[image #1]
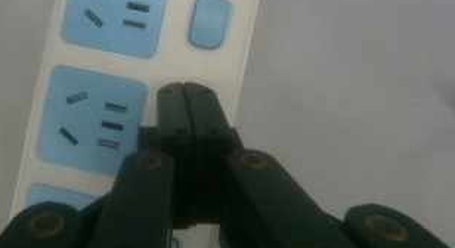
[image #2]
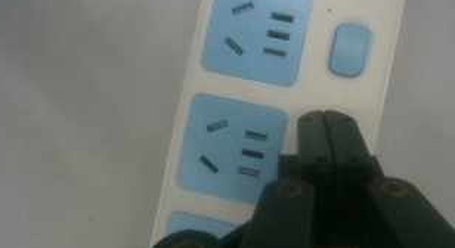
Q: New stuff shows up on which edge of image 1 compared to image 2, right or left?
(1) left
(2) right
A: 2
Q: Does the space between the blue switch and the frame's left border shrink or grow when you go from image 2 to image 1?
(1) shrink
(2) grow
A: 1
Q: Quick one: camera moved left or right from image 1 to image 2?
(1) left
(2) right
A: 1
